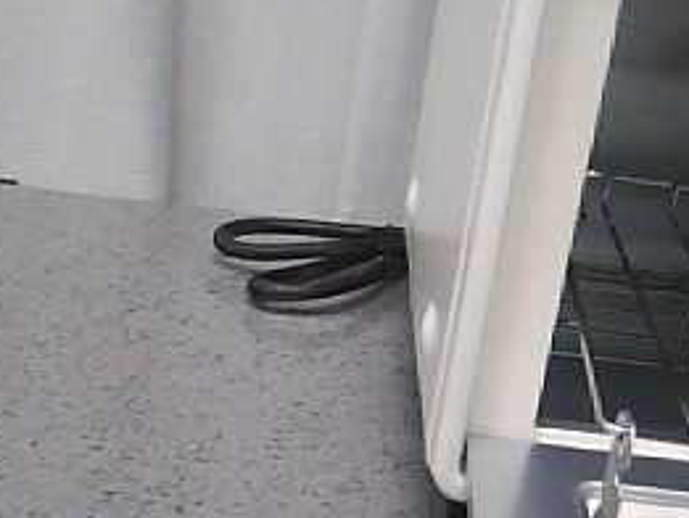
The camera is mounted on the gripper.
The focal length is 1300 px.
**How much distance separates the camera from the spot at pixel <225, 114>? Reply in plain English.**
The spot at pixel <225, 114> appears at a camera distance of 0.616 m.

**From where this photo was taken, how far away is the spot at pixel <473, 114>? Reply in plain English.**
The camera is separated from the spot at pixel <473, 114> by 0.342 m.

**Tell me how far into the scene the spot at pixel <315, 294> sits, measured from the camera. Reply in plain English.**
Seen from the camera, the spot at pixel <315, 294> lies at a depth of 0.526 m.

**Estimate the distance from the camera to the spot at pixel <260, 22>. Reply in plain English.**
The scene depth at the spot at pixel <260, 22> is 0.602 m.

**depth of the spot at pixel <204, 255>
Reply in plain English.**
The spot at pixel <204, 255> is at a depth of 0.561 m.

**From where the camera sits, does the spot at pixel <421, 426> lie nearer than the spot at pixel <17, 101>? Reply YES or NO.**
YES.

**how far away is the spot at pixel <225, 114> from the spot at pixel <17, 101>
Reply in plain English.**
The Euclidean distance from the spot at pixel <17, 101> to the spot at pixel <225, 114> measures 0.090 m.

